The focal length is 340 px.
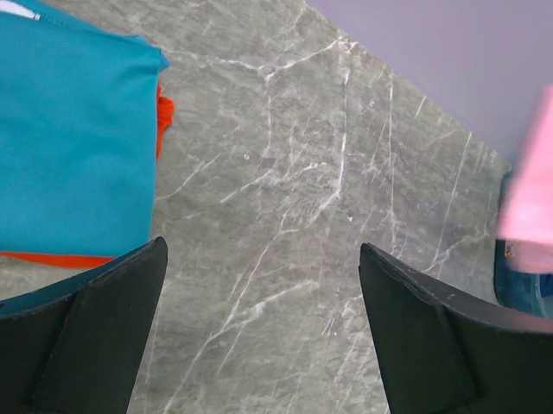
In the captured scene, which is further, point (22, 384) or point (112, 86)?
point (112, 86)

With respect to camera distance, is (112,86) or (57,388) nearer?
(57,388)

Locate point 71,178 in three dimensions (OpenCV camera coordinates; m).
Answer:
(-0.142, -0.021, 0.234)

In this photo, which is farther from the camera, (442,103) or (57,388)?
(442,103)

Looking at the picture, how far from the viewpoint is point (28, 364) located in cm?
6.8

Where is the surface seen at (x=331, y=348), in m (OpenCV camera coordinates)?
(0.073, 0.181, 0.437)

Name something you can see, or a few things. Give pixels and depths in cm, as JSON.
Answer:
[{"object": "orange t-shirt", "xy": [164, 112], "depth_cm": 34.8}, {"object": "teal t-shirt", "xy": [69, 128], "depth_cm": 23.7}]

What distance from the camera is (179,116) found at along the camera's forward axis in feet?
1.228

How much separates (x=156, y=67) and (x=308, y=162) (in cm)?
24.3

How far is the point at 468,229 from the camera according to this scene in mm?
636

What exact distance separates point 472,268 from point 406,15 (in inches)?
17.85

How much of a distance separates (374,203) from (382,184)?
0.121 feet

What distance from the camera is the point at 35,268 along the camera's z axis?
0.289 m

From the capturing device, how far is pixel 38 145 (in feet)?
0.744

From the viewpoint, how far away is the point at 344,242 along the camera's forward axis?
1.548 feet

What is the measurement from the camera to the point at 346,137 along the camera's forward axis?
1.649 ft

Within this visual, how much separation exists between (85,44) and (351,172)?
1.188 ft

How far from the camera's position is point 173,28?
0.384 meters
